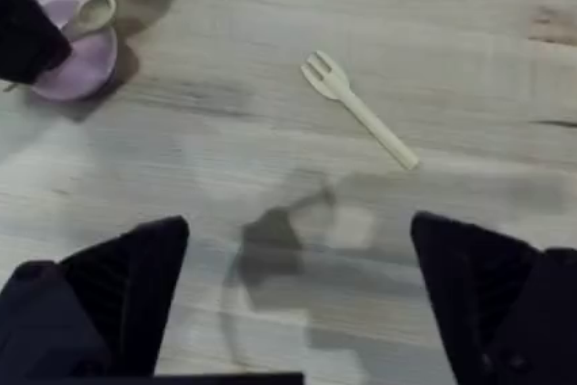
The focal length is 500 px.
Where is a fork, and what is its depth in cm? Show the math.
Pixel: (324, 73)
Edge pixels: (308, 58), (415, 165)
Span in pixels = sqrt((415 - 308)^2 + (165 - 58)^2) = 151 px
Actual span ≈ 11.1 cm
Depth = focal length * actual span / span in pixels = 500 * 11.1 / 151 = 36.8 cm
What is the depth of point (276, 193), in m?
0.372
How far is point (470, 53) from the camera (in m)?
0.368
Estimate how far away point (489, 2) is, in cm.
36.8
